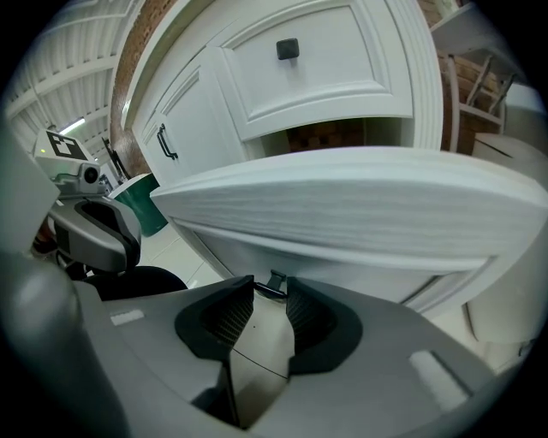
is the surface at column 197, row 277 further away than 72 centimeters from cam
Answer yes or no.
no

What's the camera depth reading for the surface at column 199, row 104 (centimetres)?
about 21.0 centimeters

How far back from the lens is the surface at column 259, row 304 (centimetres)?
about 37.3 centimeters

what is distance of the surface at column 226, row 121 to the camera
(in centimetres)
about 21.9 centimeters

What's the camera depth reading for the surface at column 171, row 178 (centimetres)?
about 46.2 centimeters

